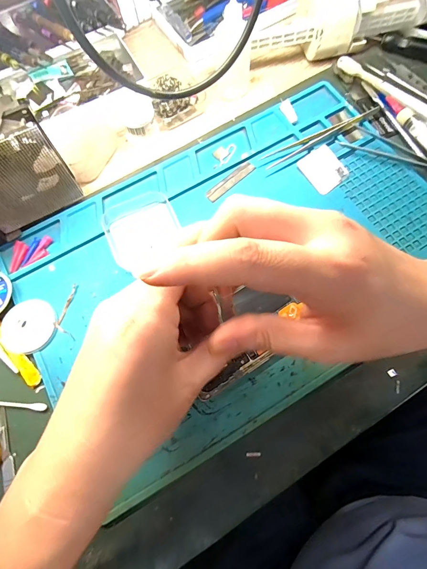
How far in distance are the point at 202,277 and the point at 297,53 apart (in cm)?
36.7

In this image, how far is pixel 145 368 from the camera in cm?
13.9

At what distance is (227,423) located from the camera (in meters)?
0.225

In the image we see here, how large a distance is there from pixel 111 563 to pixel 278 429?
144 millimetres

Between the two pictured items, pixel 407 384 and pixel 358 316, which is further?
pixel 407 384

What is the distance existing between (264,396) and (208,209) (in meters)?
0.171

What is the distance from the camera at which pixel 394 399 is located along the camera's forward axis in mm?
225

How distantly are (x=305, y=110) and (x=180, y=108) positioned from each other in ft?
0.433

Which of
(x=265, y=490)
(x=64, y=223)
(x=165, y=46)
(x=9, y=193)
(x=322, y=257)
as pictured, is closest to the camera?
(x=322, y=257)

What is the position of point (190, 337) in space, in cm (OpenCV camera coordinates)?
(-1.5, 3.6, 20.6)

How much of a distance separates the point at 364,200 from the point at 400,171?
0.047 m

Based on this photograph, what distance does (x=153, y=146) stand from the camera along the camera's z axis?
319mm

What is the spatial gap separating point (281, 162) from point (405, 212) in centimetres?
12.3

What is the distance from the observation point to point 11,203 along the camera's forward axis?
0.258 m

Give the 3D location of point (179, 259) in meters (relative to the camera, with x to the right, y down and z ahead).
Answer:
(-0.014, -0.010, 0.123)

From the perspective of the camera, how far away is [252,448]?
0.221 meters

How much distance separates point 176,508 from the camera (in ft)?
0.688

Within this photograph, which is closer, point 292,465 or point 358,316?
point 358,316

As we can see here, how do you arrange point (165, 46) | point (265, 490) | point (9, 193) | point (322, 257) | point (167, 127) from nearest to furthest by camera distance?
point (322, 257), point (265, 490), point (9, 193), point (167, 127), point (165, 46)

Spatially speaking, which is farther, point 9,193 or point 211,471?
point 9,193

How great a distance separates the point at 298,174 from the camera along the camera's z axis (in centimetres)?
29.0

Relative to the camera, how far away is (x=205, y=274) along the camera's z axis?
12.0 cm

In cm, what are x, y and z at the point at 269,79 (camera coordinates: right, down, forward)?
(6.4, -23.2, 34.1)
